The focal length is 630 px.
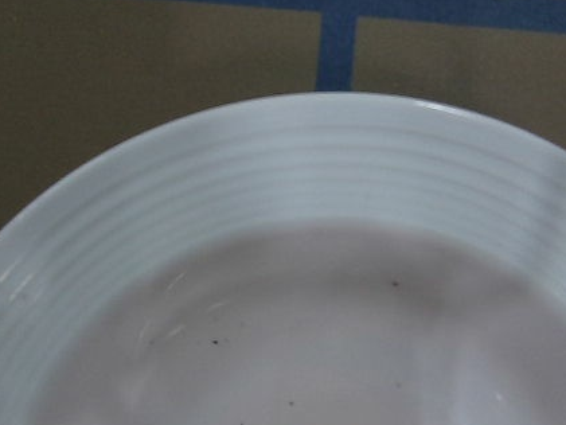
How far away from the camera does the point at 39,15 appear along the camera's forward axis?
0.180 meters

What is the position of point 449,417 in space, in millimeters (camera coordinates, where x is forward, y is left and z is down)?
(171, -46, 57)

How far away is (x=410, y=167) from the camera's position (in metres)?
0.147

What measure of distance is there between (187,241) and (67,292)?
0.101 feet

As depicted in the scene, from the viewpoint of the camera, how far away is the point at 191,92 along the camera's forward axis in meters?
0.180

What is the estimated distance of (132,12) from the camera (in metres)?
0.180

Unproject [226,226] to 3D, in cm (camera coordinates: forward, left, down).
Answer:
(15.0, 1.4, 0.3)

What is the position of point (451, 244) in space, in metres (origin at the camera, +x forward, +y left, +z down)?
(0.152, -0.041, 0.008)

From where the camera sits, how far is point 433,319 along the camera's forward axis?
167 mm

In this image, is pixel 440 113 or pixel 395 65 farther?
pixel 395 65

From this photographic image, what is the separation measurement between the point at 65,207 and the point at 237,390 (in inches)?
2.71

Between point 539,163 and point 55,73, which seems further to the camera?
point 55,73

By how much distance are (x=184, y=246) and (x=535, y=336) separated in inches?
3.56

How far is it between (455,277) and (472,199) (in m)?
0.022

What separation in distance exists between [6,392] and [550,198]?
137 millimetres

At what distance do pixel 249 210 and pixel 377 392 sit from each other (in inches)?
2.54

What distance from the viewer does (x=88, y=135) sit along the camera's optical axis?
18.0 centimetres

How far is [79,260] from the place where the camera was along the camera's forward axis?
0.481 feet

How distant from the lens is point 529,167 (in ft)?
0.477

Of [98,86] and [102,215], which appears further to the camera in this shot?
[98,86]

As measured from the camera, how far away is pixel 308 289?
0.165 metres
